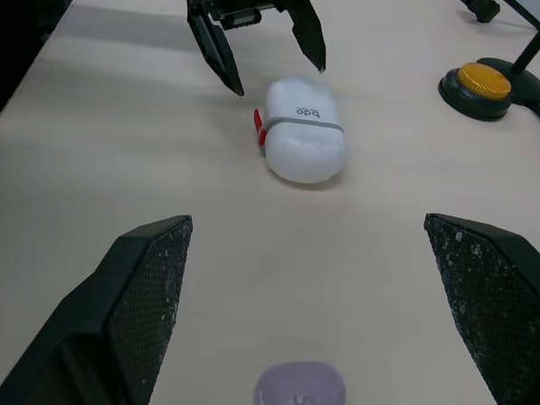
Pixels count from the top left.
**Question:** I'd like to know which is nearer the camera: the point at (x=303, y=31) or the point at (x=78, y=45). Tell me briefly.
**Answer:** The point at (x=303, y=31), I think.

**Question:** distance the point at (x=78, y=45) and the point at (x=266, y=121)
Answer in a sentence.
**Answer:** They're about 227 mm apart.

**Question:** How much distance separates the camera from the point at (x=538, y=387)? Tell me briefly.
**Answer:** 59 mm, roughly.

**Question:** Can you tell how far the point at (x=487, y=264) is from the camera? Answer in a sentence.
**Answer:** It's about 73 mm away.

**Question:** depth of the point at (x=266, y=121)
Answer in a sentence.
**Answer:** It's roughly 277 mm from the lens.

**Question:** distance from the point at (x=538, y=387) to the point at (x=303, y=31)? Tell me briefly.
**Answer:** Best guess: 307 mm.

